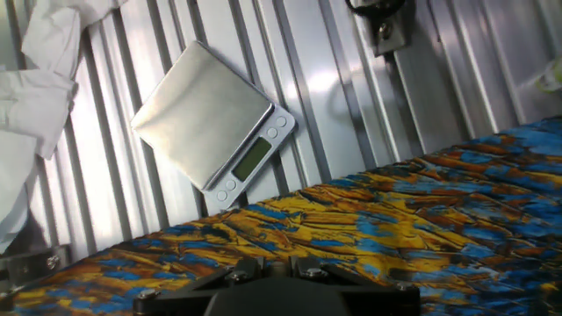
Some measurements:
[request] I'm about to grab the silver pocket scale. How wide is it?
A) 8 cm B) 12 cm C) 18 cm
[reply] B) 12 cm
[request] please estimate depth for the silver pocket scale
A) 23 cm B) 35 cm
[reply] B) 35 cm
